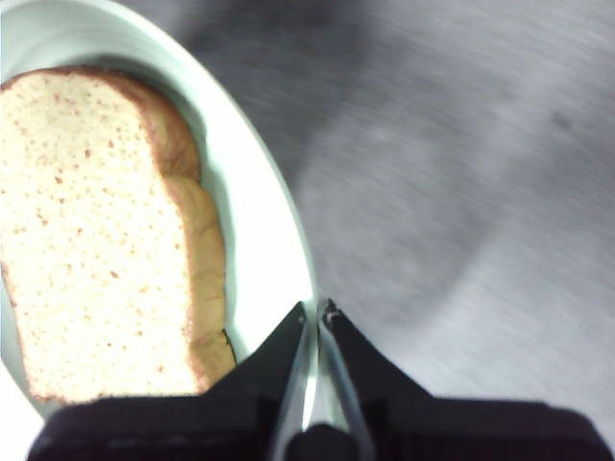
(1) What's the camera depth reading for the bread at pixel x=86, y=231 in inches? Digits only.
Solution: 6.2
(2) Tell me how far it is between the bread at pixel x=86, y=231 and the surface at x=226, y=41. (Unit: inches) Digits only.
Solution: 5.2
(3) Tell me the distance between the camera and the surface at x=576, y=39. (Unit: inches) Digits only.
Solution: 6.9
